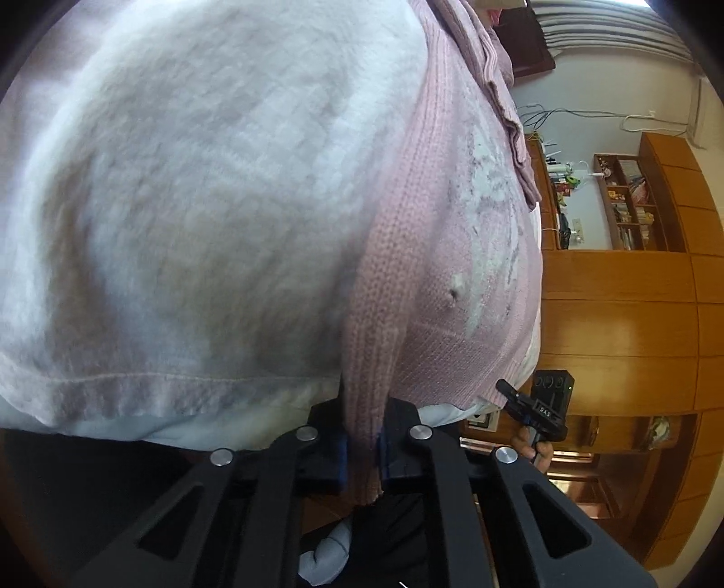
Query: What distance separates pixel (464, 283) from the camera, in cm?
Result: Maybe 13.8 centimetres.
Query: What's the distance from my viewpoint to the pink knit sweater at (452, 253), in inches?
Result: Estimated at 4.8 inches.
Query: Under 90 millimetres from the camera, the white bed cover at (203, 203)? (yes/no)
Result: yes
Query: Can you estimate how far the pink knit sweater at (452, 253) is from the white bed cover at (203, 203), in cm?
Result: approx 10.3 centimetres
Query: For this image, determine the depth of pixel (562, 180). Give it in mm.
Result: It's about 2021 millimetres away.
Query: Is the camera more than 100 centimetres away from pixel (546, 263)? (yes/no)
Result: yes
